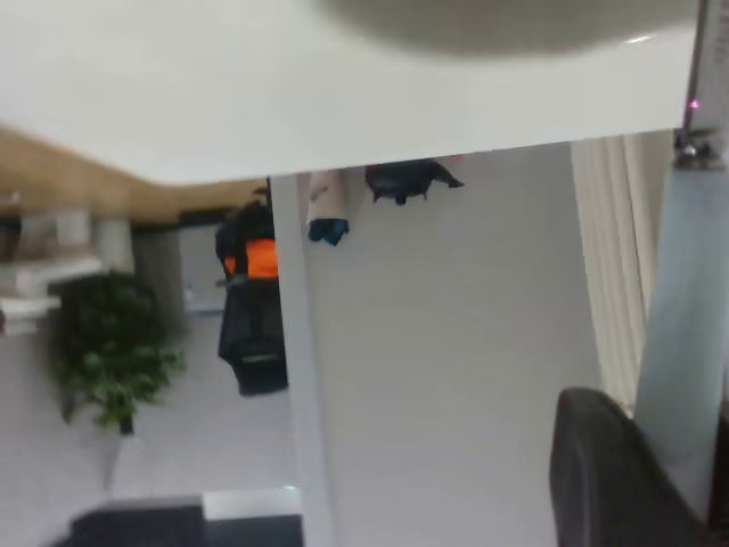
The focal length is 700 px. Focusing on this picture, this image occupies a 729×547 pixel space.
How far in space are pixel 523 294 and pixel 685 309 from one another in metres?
1.317

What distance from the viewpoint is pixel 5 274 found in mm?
4843

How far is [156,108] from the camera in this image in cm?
43.7

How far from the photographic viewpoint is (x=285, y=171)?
633 mm

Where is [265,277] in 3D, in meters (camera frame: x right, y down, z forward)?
(-0.517, -0.021, 3.387)

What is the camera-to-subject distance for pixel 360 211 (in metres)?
1.466

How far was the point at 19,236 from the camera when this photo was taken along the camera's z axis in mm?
4995

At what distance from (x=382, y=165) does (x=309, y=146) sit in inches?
33.21

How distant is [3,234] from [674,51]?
534.7cm

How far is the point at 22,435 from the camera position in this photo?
4716 mm

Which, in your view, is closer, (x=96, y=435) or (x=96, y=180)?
(x=96, y=180)

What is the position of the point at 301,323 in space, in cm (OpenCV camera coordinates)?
(-15.3, 8.9, 150.5)

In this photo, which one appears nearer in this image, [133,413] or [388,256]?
[388,256]

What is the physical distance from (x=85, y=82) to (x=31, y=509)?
509.1cm

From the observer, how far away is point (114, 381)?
5.451 meters

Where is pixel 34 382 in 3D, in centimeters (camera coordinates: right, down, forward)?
(-235.8, 70.3, 492.5)

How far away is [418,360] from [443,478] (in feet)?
0.808

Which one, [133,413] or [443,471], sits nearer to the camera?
[443,471]

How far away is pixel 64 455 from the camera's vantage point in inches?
204.87

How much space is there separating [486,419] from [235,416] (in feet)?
13.036

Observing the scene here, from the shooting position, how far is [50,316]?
205.13 inches

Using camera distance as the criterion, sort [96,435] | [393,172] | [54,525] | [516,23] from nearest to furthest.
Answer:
[516,23]
[393,172]
[54,525]
[96,435]

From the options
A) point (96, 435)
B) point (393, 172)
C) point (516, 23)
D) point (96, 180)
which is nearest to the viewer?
point (516, 23)
